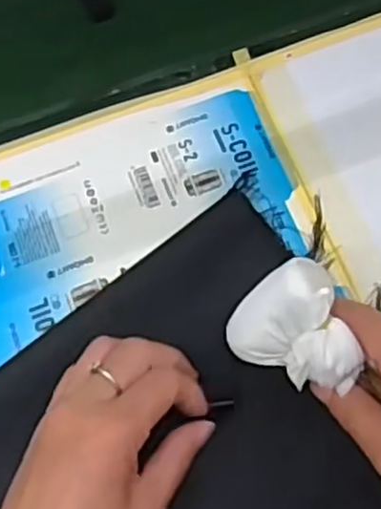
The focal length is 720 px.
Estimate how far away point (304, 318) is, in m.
0.322
